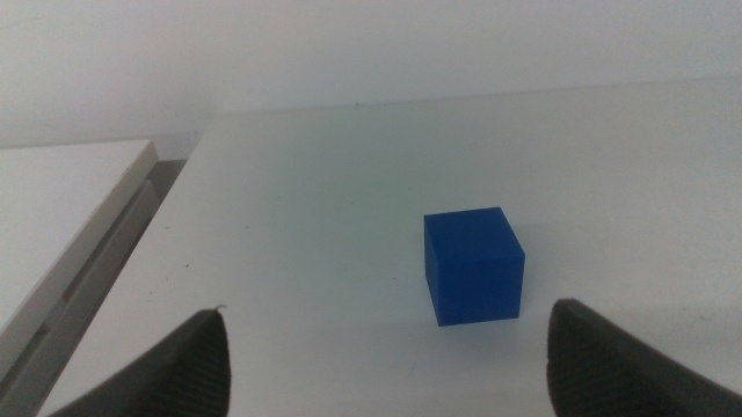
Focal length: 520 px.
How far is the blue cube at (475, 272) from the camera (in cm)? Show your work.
Physical size ≈ 6.6 cm
Opposite edges: (469, 211), (481, 320)
Size in pixels = √((481 - 469)² + (320 - 211)²) = 110 px
Distance from the camera = focal length · physical size / size in pixels = 520 · 6.6 / 110 = 31.2 cm
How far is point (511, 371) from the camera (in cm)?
29.1
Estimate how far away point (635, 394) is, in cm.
8.3
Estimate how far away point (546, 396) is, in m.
0.276
